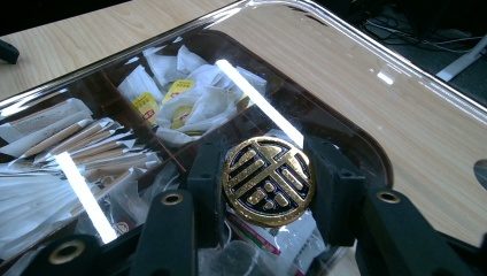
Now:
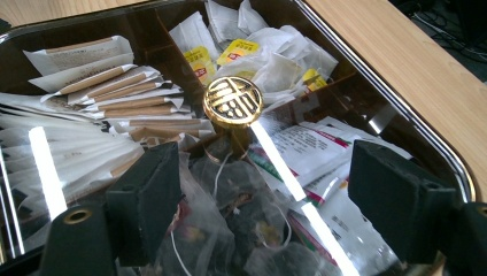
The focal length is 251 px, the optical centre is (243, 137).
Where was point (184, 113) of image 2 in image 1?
[136, 151]
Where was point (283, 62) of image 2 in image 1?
[217, 92]
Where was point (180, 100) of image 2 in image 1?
[132, 141]
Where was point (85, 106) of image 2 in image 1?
[48, 162]
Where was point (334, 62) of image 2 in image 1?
[263, 82]
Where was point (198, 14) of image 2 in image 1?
[140, 66]
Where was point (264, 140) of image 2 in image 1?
hidden
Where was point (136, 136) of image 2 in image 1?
[91, 178]
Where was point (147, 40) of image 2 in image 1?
[101, 96]
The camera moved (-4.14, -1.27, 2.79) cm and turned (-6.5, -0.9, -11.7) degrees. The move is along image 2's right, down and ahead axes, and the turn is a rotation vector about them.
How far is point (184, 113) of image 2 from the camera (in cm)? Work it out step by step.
Match in image 1: (136, 151)
Lens distortion: small
Corrected for the turn = (136, 151) rotated by (6.5, 0.9, 11.7) degrees = (142, 101)
Parallax in x = 142 - 184 = -42 px
Pixels from centre = 142 - 243 = -101 px
Depth = (focal length · move right - pixels from centre · move ahead) / parallax = (251 · (-4.14) - (-101) · 2.79) / (-42) = (-1039.14 - (-281.79)) / (-42) = -757.35 / (-42) = 18.0 cm
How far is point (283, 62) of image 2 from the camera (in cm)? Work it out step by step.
Match in image 1: (217, 92)
Lens distortion: small
Corrected for the turn = (217, 92) rotated by (6.5, 0.9, 11.7) degrees = (233, 58)
Parallax in x = 233 - 283 = -50 px
Pixels from centre = 233 - 243 = -10 px
Depth = (focal length · move right - pixels from centre · move ahead) / parallax = (251 · (-4.14) - (-10) · 2.79) / (-50) = (-1039.14 - (-27.9)) / (-50) = -1011.24 / (-50) = 20.2 cm
